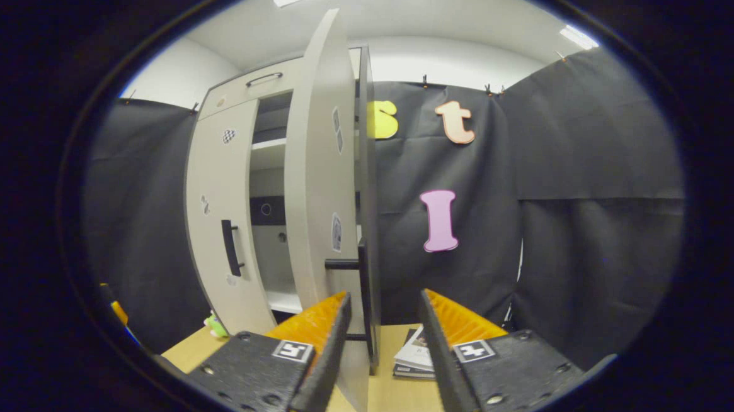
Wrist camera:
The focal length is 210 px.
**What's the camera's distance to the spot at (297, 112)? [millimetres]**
I'd estimate 108 millimetres.

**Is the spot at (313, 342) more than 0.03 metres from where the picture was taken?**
Yes

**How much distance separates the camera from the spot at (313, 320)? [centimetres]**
It's 8.4 centimetres away.

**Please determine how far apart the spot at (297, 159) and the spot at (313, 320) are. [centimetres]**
The distance is about 9.8 centimetres.

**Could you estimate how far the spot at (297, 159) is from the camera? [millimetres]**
It's about 107 millimetres away.

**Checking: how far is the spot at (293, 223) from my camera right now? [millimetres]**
Roughly 108 millimetres.

